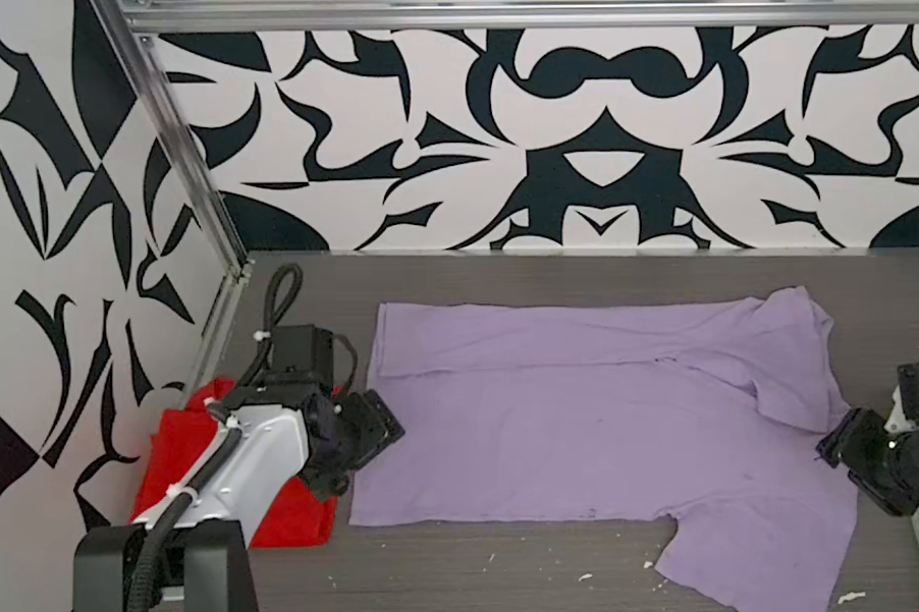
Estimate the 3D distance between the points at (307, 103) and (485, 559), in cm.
67.1
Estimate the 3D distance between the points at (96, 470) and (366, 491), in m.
0.318
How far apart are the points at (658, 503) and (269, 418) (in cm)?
49.9
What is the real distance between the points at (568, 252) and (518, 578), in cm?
56.4
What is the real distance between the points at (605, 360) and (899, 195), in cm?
53.4
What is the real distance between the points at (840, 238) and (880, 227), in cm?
6.4
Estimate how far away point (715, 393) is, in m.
1.061
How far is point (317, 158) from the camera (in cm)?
114.3
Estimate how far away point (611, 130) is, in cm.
111.6
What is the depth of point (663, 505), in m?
0.947
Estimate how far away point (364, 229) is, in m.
1.251
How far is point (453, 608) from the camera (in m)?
0.881
